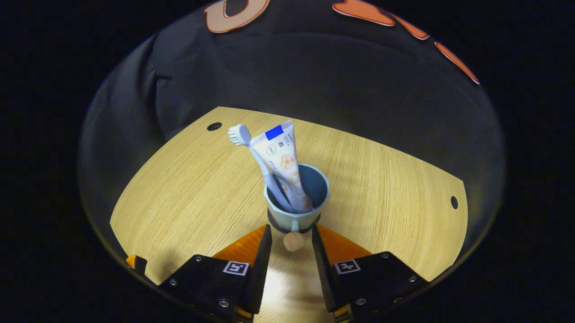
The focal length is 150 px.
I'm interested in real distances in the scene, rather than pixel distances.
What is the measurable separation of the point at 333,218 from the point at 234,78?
20.90 inches

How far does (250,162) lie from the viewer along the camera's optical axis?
320 millimetres

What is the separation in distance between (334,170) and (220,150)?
0.931 ft

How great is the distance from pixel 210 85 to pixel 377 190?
681mm

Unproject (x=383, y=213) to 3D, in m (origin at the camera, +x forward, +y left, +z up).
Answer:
(0.235, -0.192, -0.084)

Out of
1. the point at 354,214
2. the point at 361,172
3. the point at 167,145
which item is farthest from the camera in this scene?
the point at 167,145

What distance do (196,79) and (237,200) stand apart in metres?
0.607

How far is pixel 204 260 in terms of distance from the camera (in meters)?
0.071

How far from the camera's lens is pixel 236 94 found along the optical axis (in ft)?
1.436

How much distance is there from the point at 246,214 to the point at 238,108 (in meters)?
0.463

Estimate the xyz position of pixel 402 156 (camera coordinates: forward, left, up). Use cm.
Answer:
(32.5, -33.4, 6.3)

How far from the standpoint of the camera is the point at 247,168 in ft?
1.012

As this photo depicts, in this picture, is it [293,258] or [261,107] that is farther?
[261,107]

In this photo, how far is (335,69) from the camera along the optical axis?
0.768ft

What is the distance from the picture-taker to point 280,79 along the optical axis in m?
0.322

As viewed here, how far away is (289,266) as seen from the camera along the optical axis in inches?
7.24

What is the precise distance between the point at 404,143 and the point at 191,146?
62.1 centimetres

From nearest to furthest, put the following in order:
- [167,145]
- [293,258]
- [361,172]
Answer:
[293,258] → [361,172] → [167,145]

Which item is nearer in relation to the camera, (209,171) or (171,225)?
(171,225)

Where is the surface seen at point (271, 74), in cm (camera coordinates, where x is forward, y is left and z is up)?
(31.5, 3.9, 31.3)

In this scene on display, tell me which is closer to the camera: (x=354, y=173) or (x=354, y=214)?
(x=354, y=214)

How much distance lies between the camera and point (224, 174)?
300 millimetres

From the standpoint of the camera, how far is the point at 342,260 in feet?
0.262
